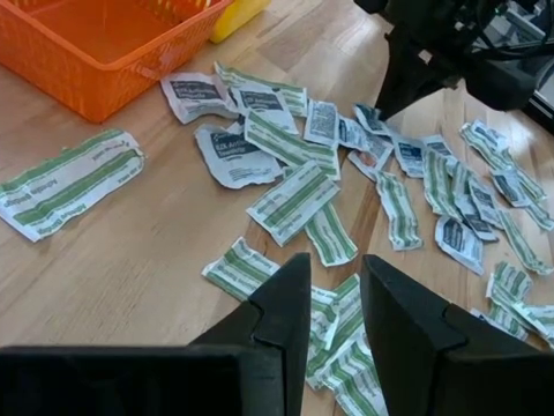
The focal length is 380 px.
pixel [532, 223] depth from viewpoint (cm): 43
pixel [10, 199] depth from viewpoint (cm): 20
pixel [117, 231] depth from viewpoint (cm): 21
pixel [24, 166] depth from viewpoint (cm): 21
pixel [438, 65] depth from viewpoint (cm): 34
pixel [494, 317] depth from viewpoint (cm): 30
